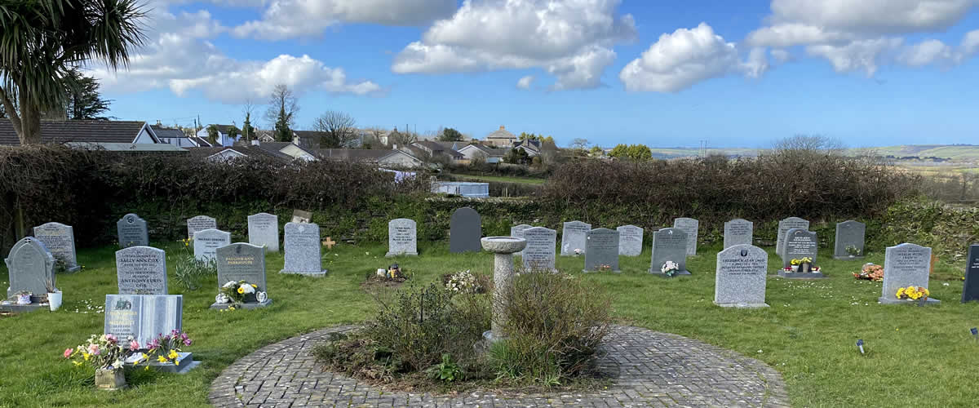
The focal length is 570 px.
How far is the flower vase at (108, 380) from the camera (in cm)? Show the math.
Opposite edges: (94, 379), (125, 379)
Physical span ≈ 28.2 cm
Span in the image = 125 - 94 = 31 px
Depth = focal length × physical span / span in the image = 570 × 28.2 / 31 = 518.5 cm
